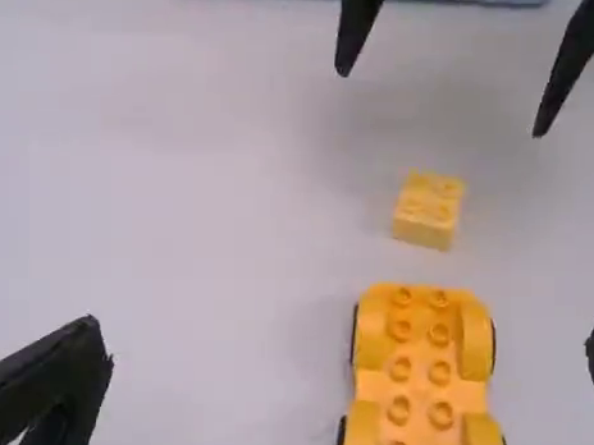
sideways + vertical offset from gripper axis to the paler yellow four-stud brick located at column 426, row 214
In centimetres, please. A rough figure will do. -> right 4 cm, down 7 cm
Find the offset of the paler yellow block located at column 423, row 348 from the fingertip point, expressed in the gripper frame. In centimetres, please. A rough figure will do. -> right 3 cm, down 9 cm, forward 8 cm
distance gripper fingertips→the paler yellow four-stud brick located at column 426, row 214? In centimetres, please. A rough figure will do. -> about 17 cm
